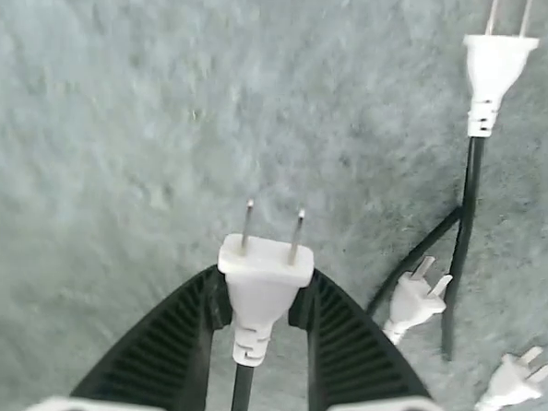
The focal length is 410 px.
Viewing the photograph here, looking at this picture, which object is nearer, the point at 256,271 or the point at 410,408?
the point at 410,408

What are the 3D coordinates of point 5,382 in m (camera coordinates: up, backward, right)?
(-0.096, -0.225, -0.144)

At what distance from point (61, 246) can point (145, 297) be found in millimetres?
45

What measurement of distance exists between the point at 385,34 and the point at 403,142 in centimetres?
4.6

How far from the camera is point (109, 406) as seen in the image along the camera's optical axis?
0.075m

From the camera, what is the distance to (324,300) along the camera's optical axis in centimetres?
11.2

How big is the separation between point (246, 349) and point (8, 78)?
140 mm

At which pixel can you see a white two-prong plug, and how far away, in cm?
(265, 264), 11.8 cm

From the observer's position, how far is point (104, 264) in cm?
20.1

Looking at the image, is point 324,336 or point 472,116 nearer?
point 324,336

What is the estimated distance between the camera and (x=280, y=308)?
124 millimetres

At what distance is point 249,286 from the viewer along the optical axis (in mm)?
119

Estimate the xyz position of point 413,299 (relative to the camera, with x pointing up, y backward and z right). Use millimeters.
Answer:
(-46, -201, 68)

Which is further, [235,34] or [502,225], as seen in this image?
[502,225]

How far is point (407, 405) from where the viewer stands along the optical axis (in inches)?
3.05

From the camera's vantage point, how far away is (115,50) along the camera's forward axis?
0.543 ft

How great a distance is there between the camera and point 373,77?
0.175 metres

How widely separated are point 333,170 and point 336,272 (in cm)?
5.4
